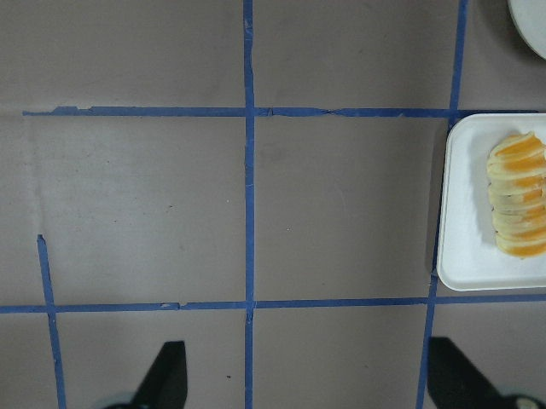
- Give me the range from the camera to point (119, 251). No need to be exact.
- That's 0.48 m.
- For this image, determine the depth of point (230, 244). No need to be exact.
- That's 0.49 m.
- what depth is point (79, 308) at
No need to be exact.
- Its depth is about 0.49 m.
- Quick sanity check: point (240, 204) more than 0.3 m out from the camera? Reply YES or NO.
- YES
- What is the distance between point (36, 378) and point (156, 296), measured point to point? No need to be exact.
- roughly 0.20 m
